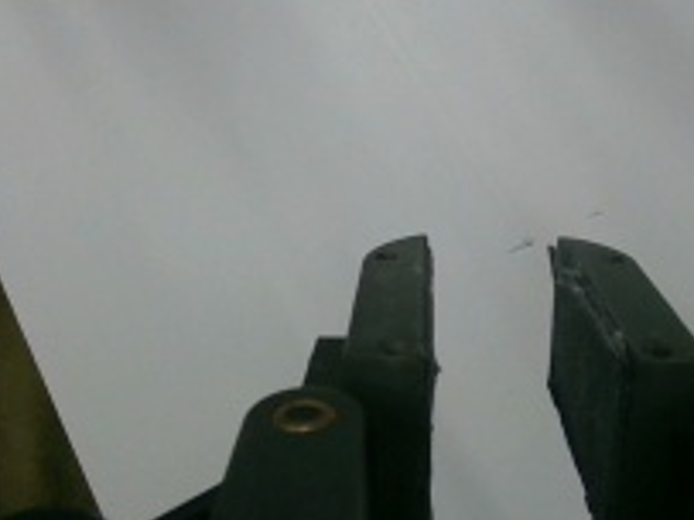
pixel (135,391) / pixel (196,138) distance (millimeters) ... 66
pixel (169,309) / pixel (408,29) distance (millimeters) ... 94
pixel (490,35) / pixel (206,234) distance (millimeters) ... 88
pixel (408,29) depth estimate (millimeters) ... 192
